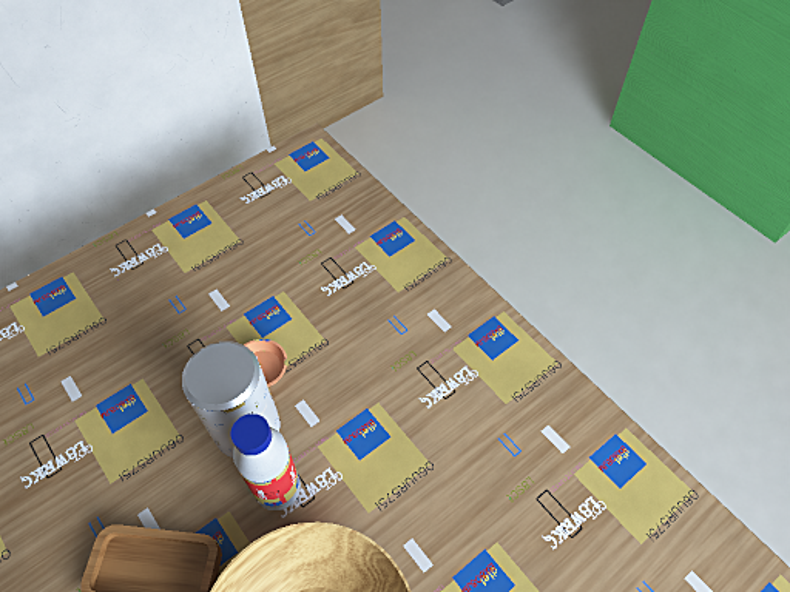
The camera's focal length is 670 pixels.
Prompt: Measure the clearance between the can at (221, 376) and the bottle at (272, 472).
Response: approximately 0.014 m

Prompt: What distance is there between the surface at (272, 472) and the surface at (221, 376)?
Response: approximately 0.091 m

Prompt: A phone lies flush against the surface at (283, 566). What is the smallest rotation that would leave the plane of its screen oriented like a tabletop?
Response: approximately 49 deg

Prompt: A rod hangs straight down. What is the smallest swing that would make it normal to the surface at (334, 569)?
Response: approximately 46 deg

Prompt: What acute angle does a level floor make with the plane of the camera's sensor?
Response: approximately 34 deg

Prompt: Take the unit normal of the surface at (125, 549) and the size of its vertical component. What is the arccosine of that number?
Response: approximately 0 deg

